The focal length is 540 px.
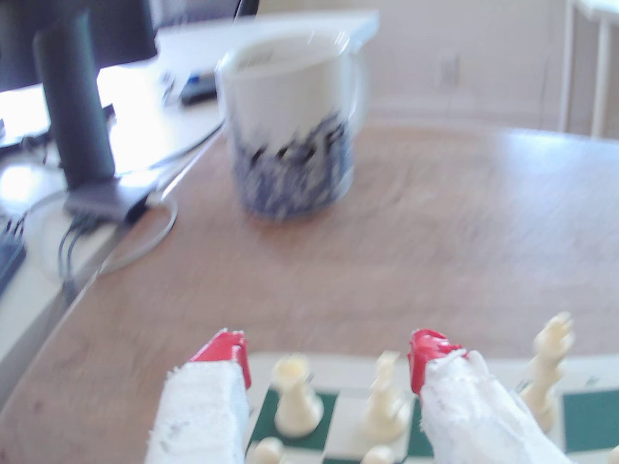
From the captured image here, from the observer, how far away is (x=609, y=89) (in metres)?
1.62

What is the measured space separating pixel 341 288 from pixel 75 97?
31.0cm

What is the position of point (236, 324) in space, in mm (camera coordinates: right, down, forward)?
(-45, 56, 316)

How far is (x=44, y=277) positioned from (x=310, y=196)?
23.2 centimetres

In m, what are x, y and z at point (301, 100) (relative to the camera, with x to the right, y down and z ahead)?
(-0.006, -0.086, 0.338)

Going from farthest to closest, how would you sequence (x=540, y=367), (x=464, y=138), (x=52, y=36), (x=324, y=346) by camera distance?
(x=464, y=138) → (x=52, y=36) → (x=324, y=346) → (x=540, y=367)

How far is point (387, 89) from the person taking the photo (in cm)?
196.2

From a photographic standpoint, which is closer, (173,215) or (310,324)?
(310,324)

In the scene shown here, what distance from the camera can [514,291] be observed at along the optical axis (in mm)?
302

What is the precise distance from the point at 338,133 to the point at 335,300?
121 millimetres

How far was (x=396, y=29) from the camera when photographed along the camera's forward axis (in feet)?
5.99

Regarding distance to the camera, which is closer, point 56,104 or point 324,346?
point 324,346

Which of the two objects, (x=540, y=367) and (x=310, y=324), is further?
(x=310, y=324)

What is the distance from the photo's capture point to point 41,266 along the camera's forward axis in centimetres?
39.7

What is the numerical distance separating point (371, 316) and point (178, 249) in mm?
168

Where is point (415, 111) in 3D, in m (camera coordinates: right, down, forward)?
(0.400, -0.468, 1.981)

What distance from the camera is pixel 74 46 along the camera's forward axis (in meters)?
0.41

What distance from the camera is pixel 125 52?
46.2 cm

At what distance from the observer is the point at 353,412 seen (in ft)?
0.81

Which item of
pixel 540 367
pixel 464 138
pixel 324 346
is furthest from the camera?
pixel 464 138

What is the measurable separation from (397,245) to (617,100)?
5.702 feet

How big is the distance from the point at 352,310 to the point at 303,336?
0.113 ft

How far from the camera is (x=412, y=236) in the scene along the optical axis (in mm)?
365
